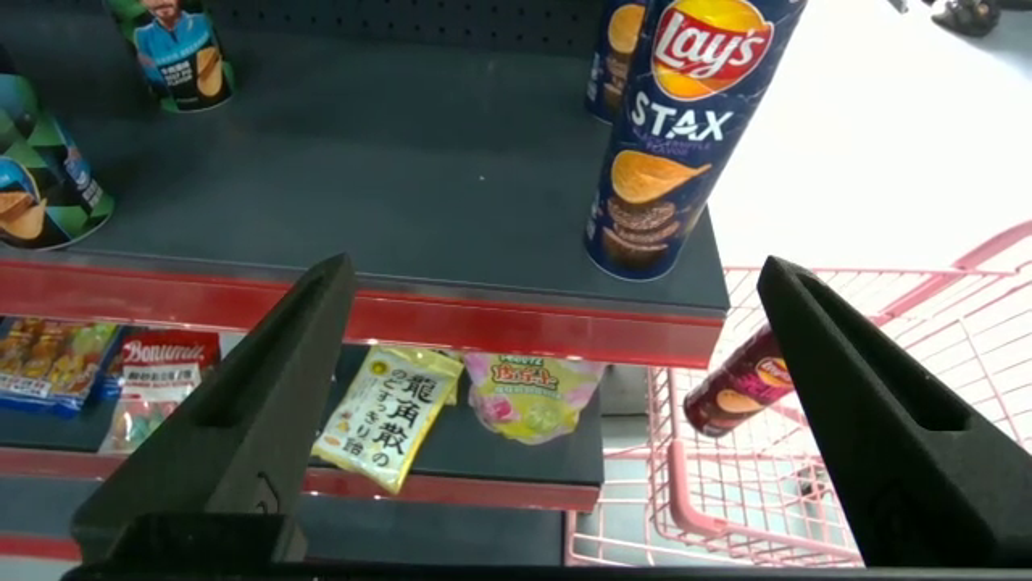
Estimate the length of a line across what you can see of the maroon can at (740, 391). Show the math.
Actual size: about 6.3 cm
Edges: (723, 365), (754, 414)
Size in pixels = sqrt((754 - 723)^2 + (414 - 365)^2) = 58 px
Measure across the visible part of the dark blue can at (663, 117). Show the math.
Actual size: about 5.9 cm
Edges: (623, 99), (732, 148)
Size in pixels = sqrt((732 - 623)^2 + (148 - 99)^2) = 120 px
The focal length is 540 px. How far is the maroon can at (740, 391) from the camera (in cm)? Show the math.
Depth = focal length * actual size / size in pixels = 540 * 6.3 / 58 = 58.7 cm
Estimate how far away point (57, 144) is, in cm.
31.0
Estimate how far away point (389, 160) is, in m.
0.41
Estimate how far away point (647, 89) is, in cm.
25.0
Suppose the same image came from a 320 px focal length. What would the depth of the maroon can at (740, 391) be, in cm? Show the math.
Depth = focal length * actual size / size in pixels = 320 * 6.3 / 58 = 34.8 cm
